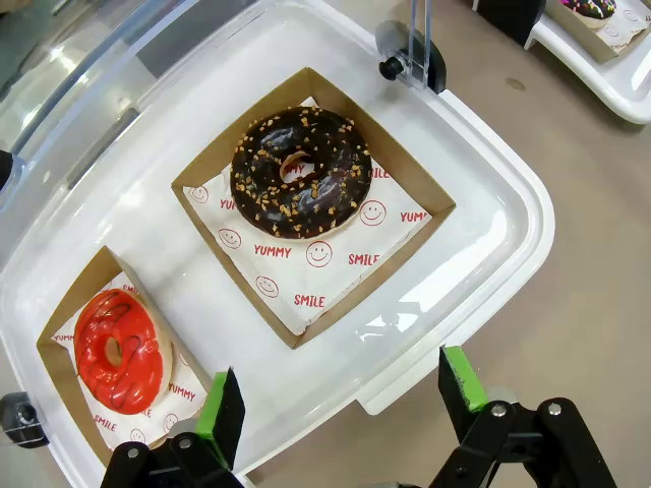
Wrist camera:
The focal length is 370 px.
If this photo were rotated 180 degrees, would the red-glazed donut at pixel x=127, y=385 end up right of centre?
Answer: yes
To set a cup at the far right of the pair in the image, next to which object should it go, the chocolate donut at pixel x=301, y=208 or the red-glazed donut at pixel x=127, y=385?
Answer: the chocolate donut
